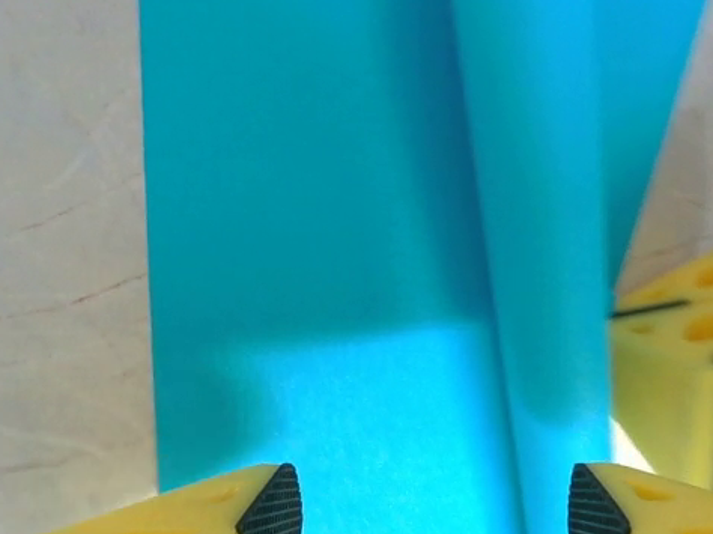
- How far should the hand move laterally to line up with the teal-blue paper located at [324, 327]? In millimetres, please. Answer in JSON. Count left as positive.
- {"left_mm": 18}
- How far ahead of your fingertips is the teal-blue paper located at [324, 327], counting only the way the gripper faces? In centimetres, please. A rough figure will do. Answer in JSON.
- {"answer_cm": 2}
